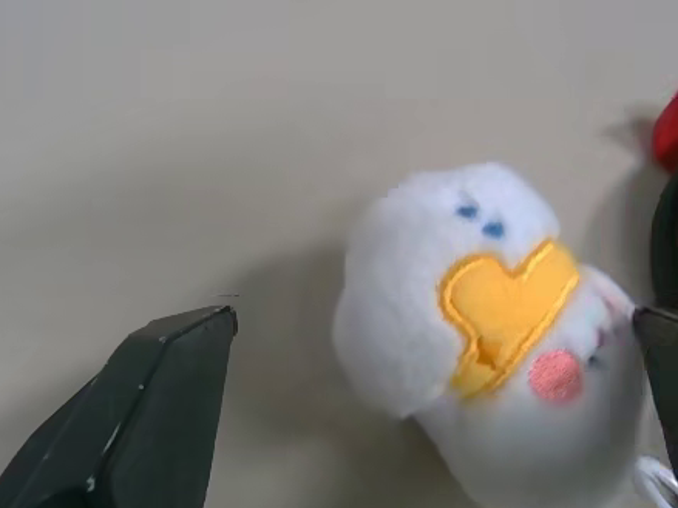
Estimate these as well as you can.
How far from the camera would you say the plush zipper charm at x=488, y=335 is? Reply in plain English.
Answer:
The distance from the camera to the plush zipper charm at x=488, y=335 comes out to 9.9 centimetres.
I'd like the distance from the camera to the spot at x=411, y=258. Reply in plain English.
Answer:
From the lens, the spot at x=411, y=258 is about 10.4 centimetres away.
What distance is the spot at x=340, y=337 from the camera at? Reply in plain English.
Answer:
In camera coordinates, the spot at x=340, y=337 has a depth of 10.8 centimetres.
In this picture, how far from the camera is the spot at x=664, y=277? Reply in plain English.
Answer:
The z-distance from the camera to the spot at x=664, y=277 is 14.9 centimetres.
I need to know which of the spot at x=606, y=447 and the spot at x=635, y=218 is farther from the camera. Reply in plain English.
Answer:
Ranking the spot at x=606, y=447 and the spot at x=635, y=218 by depth, the farther comes out as the spot at x=635, y=218.
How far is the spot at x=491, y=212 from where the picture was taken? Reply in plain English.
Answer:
Seen from the camera, the spot at x=491, y=212 lies at a depth of 11.2 centimetres.
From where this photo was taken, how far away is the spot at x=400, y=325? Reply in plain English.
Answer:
Along the camera's viewing axis, the spot at x=400, y=325 is 9.9 centimetres out.
